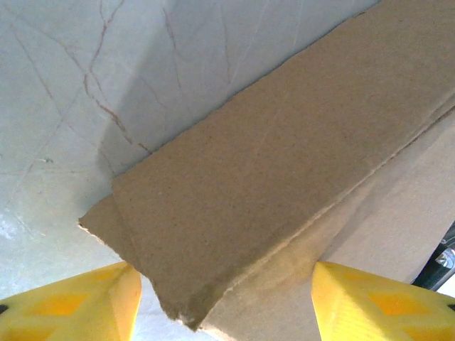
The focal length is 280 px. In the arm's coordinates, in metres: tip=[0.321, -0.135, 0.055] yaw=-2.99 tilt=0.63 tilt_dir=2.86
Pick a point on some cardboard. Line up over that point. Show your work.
Cardboard: pixel (239, 188)
Where the gripper would land: (225, 276)
Offset right in the picture ≈ 0.007 m
Offset up in the picture ≈ 0.033 m
Picture right, in the arm's axes = (cos(yaw), sin(yaw)) = (cos(-2.99), sin(-2.99)) = (-0.989, -0.151)
Picture up, in the arm's axes = (-sin(yaw), cos(yaw)) = (0.151, -0.989)
Move = offset right × picture right + offset up × picture up = 0.007 × (-0.989, -0.151) + 0.033 × (0.151, -0.989) = (-0.002, -0.034) m
Target = tip + move = (0.321, -0.135) + (-0.002, -0.034) = (0.319, -0.169) m
Distance to move = √((-0.002)² + (-0.034)²) = 0.034 m
Already lined up (within 0.02 m)? 0.034 ≥ 0.02, so no
